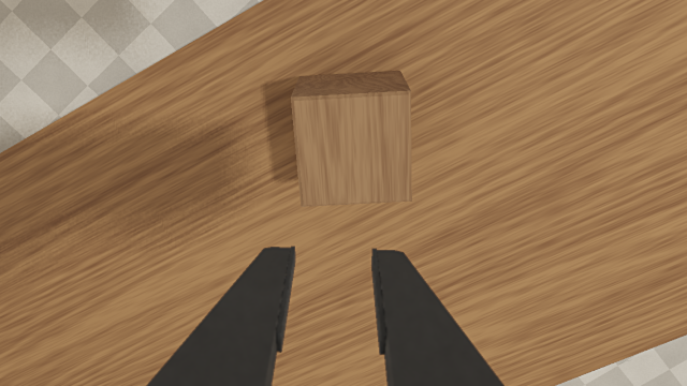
Seen from the camera, of the cube at (x=353, y=138) and pixel (x=292, y=236) the further one is pixel (x=292, y=236).
The distance separating the cube at (x=353, y=138) and pixel (x=340, y=217) is roughly 7.4 centimeters.
Pixel (x=542, y=152) sits 27.3 centimeters from the camera.
